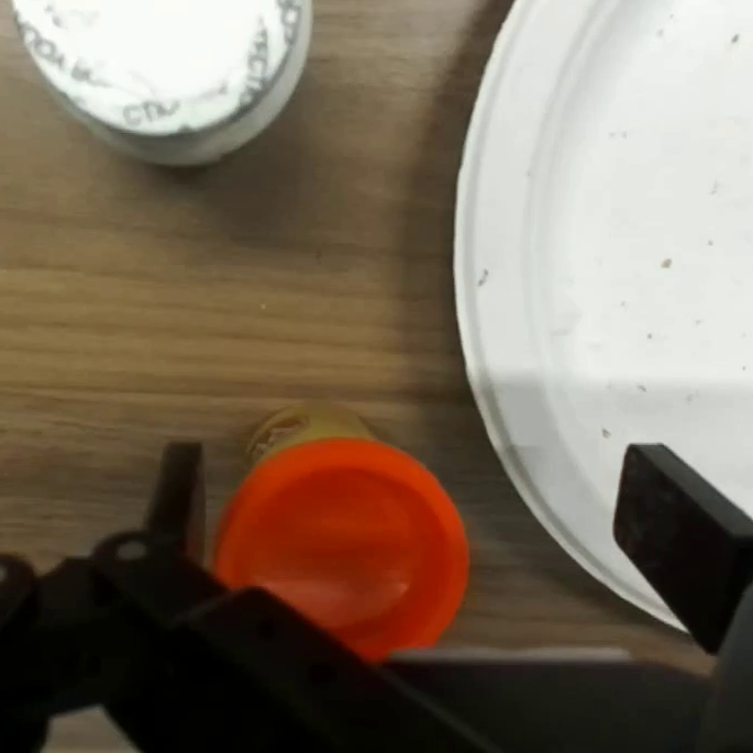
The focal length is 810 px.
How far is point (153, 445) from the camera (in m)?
0.208
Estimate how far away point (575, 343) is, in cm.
20.5
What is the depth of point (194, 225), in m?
0.196
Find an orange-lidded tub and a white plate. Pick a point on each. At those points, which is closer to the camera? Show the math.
Orange-lidded tub: at (343, 543), depth ≈ 15.8 cm
White plate: at (743, 236), depth ≈ 20.2 cm
Depths: 15.8 < 20.2
Closer: orange-lidded tub
